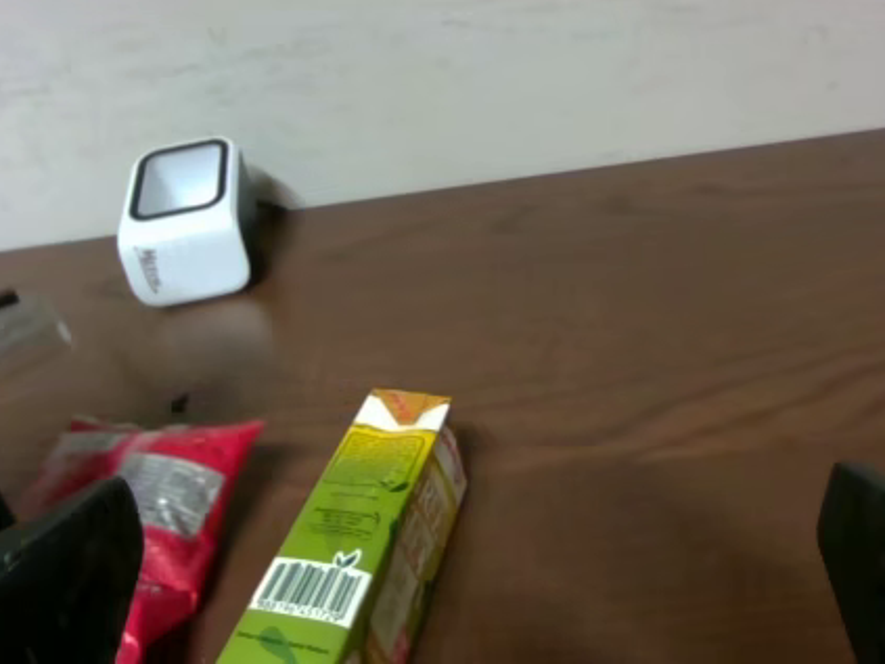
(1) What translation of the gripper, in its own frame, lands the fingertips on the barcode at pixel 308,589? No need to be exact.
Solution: left 5 centimeters / down 11 centimeters / forward 9 centimeters
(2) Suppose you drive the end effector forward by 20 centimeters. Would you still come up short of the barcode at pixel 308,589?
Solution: no
